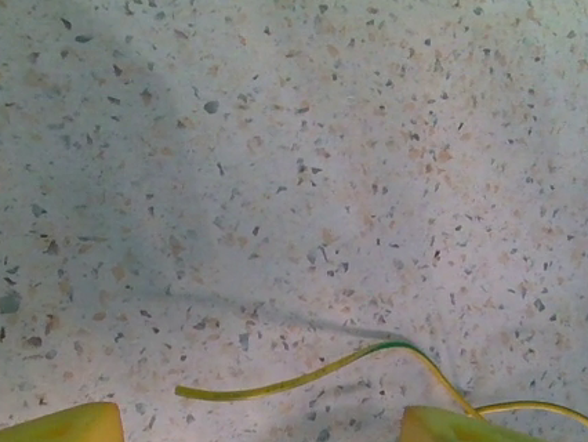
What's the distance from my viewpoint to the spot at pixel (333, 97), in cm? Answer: 14.2 centimetres
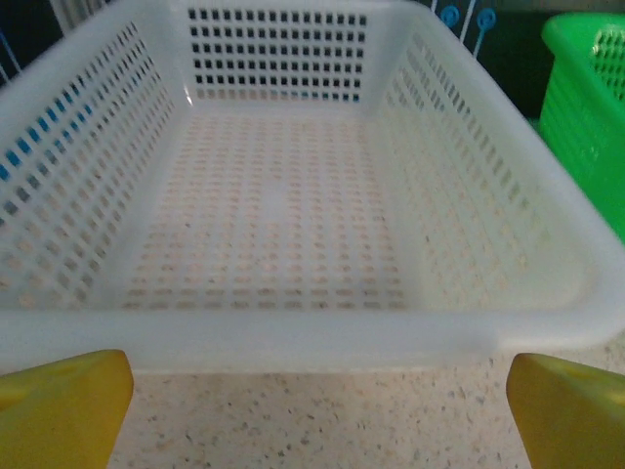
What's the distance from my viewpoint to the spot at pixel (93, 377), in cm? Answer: 8.0 centimetres
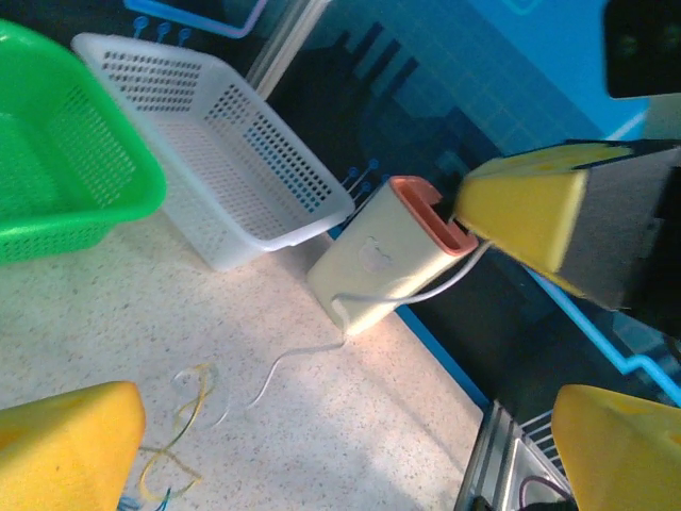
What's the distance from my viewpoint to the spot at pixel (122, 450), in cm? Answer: 8.7 centimetres
